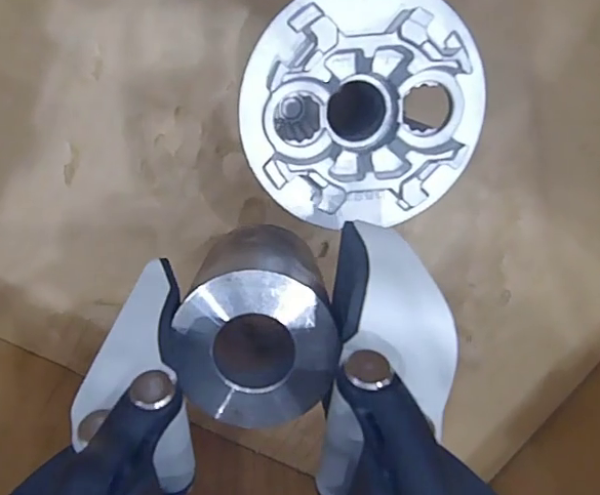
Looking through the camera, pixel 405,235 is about 0.18 m away.
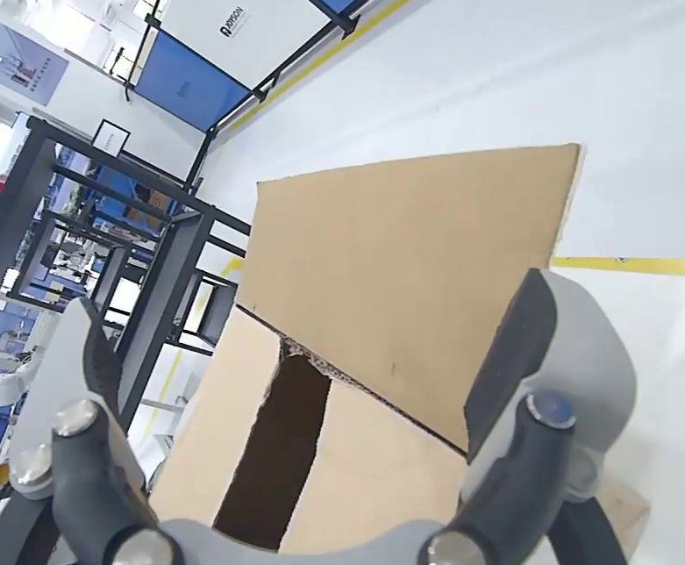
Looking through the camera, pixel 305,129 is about 2.64 m away.
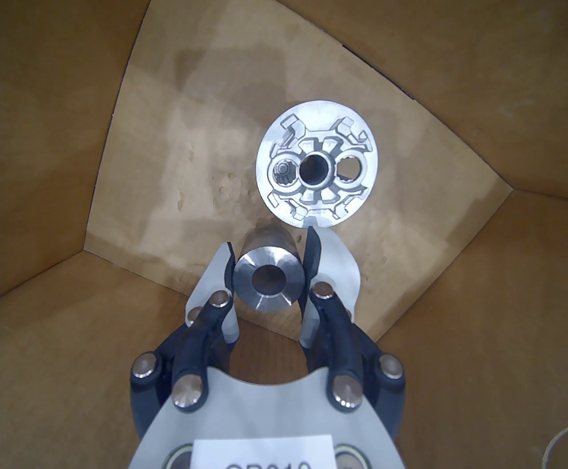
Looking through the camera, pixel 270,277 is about 0.10 m away.
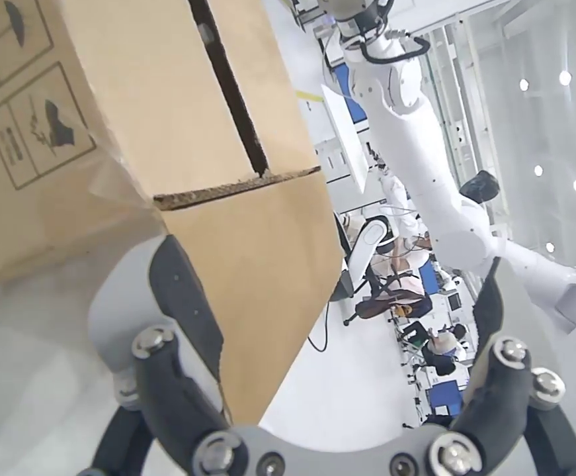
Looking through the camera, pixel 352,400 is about 2.84 m away.
